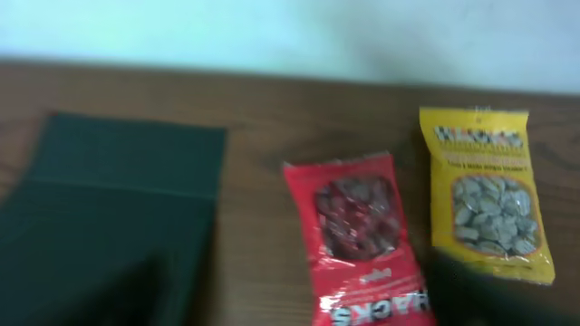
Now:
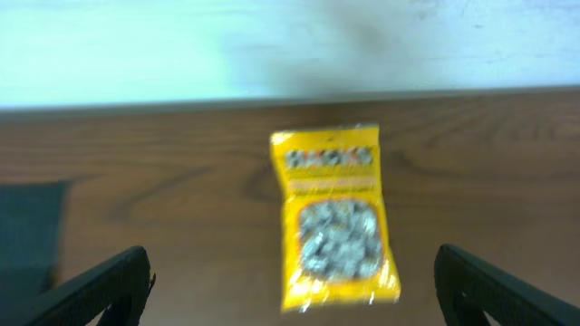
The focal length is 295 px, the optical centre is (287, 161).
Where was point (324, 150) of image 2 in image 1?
[471, 130]
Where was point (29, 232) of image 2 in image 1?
[195, 166]
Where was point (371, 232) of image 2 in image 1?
[525, 211]
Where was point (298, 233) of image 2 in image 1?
[451, 201]
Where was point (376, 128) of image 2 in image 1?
[524, 115]
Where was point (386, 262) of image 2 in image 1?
[541, 243]
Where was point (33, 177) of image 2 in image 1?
[200, 120]
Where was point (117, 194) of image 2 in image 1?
[272, 145]
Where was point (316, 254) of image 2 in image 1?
[468, 224]
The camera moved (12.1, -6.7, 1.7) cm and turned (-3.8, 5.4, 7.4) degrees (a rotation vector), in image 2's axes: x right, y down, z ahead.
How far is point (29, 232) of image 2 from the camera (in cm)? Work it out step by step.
In image 1: (195, 166)
Lens distortion: small
Without the rotation = (195, 166) rotated by (3.8, -5.4, -7.4) degrees = (164, 160)
Parallax in x = 164 - 29 = 135 px
Pixels from centre = 164 - 287 = -123 px
Depth = (focal length · move right - pixels from centre · move ahead) / parallax = (295 · 12.1 - (-123) · 1.7) / 135 = (3569.5 - (-209.1)) / 135 = 3778.6 / 135 = 28.0 cm
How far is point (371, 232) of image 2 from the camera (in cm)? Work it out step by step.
In image 1: (525, 211)
Lens distortion: small
Without the rotation = (525, 211) rotated by (3.8, -5.4, -7.4) degrees = (484, 161)
Parallax in x = 484 - 371 = 113 px
Pixels from centre = 484 - 287 = 197 px
Depth = (focal length · move right - pixels from centre · move ahead) / parallax = (295 · 12.1 - 197 · 1.7) / 113 = (3569.5 - 334.9) / 113 = 3234.6 / 113 = 28.6 cm
